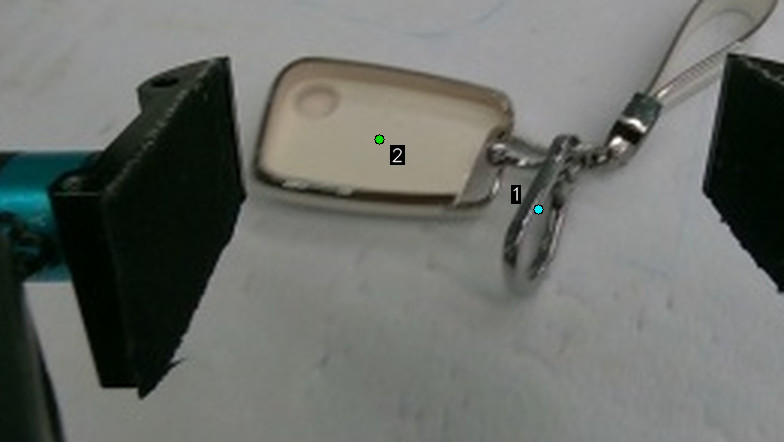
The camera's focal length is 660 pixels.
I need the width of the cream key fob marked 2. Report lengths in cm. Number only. 4.0
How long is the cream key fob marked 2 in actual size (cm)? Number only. 5.9
